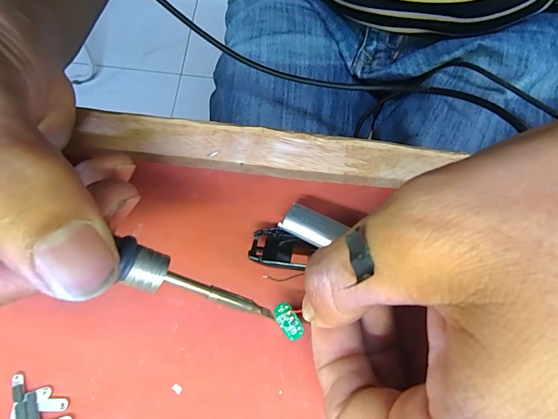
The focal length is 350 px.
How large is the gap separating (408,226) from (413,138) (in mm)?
256

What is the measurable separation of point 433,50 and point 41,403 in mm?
345

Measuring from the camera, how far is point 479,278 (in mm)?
60

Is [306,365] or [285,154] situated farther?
[285,154]

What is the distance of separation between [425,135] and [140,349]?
0.843 ft

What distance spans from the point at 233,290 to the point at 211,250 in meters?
0.018

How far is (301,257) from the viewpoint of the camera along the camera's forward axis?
138 millimetres

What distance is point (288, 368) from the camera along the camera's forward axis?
5.07 inches

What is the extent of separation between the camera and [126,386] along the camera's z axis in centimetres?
13.2

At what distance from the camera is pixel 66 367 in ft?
0.443

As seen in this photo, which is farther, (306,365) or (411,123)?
(411,123)

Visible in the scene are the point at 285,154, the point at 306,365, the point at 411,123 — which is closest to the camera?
the point at 306,365

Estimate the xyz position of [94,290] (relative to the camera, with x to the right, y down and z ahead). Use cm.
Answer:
(-4.2, 1.9, 8.4)

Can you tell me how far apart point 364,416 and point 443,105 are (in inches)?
10.65

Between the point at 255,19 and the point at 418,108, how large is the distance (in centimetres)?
17.0

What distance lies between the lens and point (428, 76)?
0.308 m

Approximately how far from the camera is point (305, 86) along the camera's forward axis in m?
0.304

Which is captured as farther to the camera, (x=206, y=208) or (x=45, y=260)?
(x=206, y=208)

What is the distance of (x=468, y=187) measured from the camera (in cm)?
6.3

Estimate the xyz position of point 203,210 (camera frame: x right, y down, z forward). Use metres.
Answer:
(-0.030, 0.000, 0.145)

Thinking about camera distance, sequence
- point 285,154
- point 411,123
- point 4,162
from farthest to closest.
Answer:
point 411,123 > point 285,154 > point 4,162

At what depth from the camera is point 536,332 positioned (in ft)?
0.170

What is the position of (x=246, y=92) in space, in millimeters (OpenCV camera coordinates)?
(-27, -100, 303)
